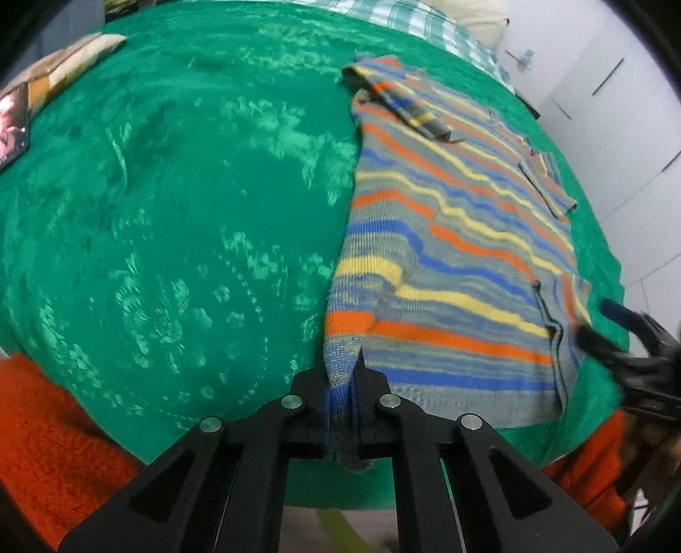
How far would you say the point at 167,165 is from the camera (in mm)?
136

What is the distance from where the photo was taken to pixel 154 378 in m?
0.094

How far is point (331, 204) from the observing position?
16.2 centimetres

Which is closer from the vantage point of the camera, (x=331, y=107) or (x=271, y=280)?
(x=271, y=280)

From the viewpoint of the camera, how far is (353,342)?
0.112 metres

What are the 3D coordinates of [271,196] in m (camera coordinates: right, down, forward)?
(-0.041, -0.052, 0.150)

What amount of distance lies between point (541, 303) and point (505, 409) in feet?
0.362

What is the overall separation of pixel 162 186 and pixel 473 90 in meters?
0.637

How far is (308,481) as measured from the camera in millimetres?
100

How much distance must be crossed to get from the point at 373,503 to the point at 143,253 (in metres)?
0.184

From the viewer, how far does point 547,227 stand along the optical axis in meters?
0.260

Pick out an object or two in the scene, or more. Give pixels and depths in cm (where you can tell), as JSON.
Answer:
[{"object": "striped knit sweater", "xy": [460, 238], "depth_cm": 18.6}, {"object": "orange fabric", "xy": [55, 446]}, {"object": "green blanket", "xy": [178, 204], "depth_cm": 12.9}]

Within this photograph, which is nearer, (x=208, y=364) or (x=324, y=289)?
(x=208, y=364)

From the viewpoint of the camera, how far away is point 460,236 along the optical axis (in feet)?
0.612

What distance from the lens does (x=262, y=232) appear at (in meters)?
0.139

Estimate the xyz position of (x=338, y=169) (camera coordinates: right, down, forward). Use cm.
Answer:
(0.0, -8.1, 17.6)

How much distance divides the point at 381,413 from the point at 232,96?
259 millimetres

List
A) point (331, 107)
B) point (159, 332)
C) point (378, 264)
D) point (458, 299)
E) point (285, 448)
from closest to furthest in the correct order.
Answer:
point (285, 448) < point (159, 332) < point (378, 264) < point (458, 299) < point (331, 107)
